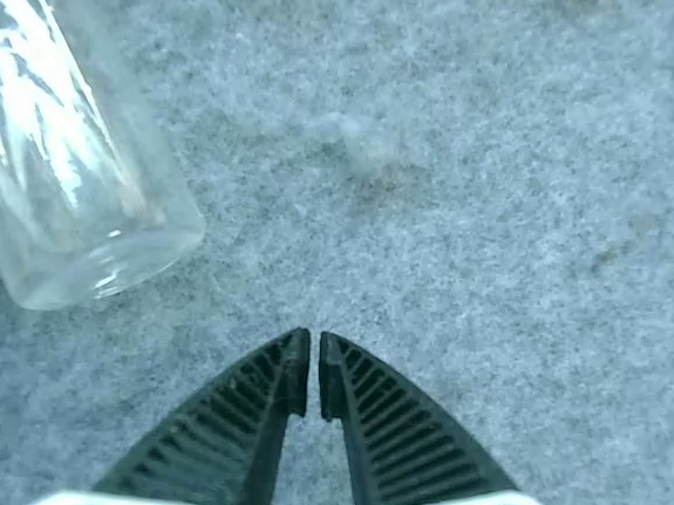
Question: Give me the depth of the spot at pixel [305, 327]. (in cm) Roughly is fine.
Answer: 14 cm

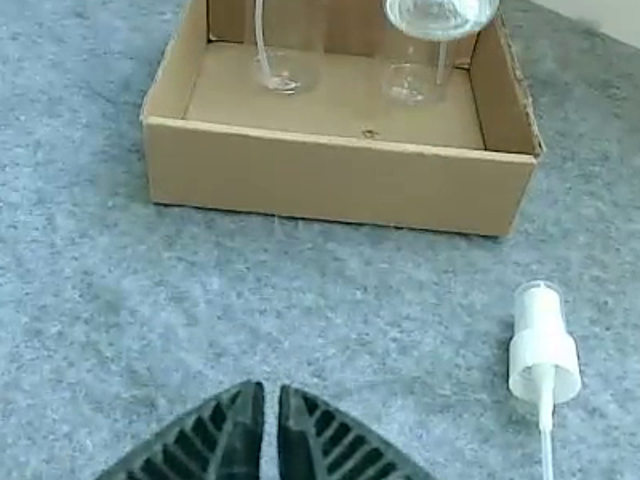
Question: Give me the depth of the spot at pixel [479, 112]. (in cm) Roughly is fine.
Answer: 37 cm

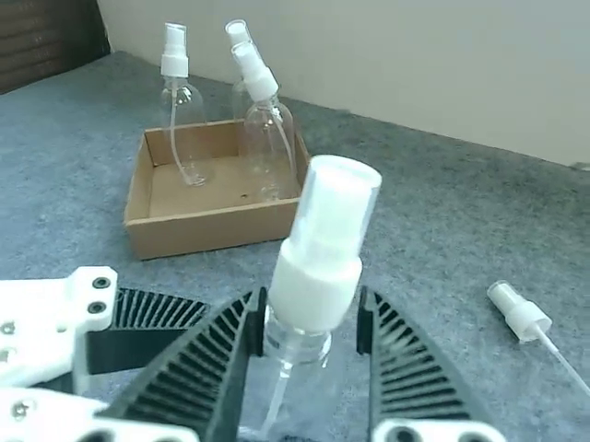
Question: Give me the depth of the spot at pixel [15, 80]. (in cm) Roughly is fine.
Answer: 63 cm

